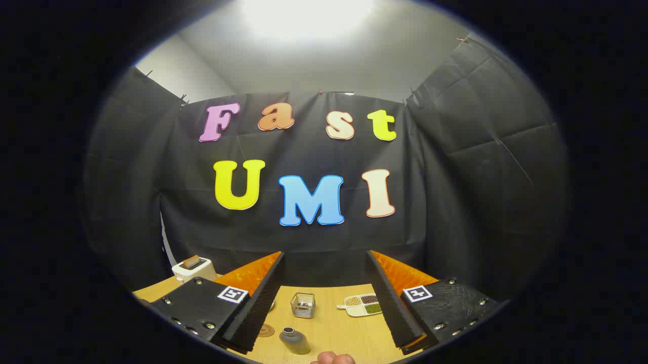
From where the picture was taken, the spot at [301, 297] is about 500 millimetres away.
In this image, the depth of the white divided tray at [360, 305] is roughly 480 millimetres.
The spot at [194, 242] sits 721 millimetres from the camera.
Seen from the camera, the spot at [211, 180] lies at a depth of 796 millimetres.
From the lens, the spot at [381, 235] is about 824 millimetres away.
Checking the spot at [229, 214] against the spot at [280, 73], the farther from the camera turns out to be the spot at [280, 73].
